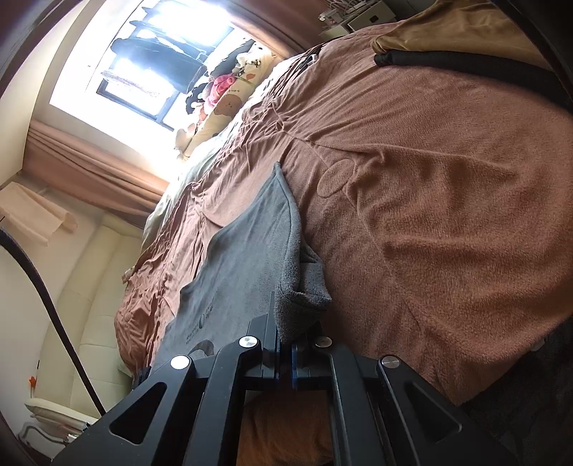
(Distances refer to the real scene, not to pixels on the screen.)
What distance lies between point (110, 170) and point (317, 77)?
172.9cm

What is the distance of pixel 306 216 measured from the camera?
0.752 ft

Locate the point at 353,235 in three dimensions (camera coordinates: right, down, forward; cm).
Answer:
(5.0, -0.5, 16.6)

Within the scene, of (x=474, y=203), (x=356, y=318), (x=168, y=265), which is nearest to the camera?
(x=474, y=203)

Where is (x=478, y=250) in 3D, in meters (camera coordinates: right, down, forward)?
(0.102, 0.005, 0.088)

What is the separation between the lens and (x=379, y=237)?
0.146m

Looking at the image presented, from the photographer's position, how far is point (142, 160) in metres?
1.497

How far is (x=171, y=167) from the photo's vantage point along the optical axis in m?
1.638

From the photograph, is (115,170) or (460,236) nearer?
(460,236)

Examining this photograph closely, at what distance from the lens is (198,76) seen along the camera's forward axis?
1.480 metres

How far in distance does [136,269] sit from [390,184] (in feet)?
4.428

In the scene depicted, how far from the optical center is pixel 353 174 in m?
0.195

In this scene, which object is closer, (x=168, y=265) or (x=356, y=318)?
(x=356, y=318)

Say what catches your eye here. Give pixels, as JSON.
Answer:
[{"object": "black hose-like tube", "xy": [465, 64]}]

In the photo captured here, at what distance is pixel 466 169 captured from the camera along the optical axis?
0.349 feet

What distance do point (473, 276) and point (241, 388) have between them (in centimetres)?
11.9

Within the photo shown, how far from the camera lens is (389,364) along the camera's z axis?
0.063 meters

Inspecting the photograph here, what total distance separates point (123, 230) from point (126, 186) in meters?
0.394
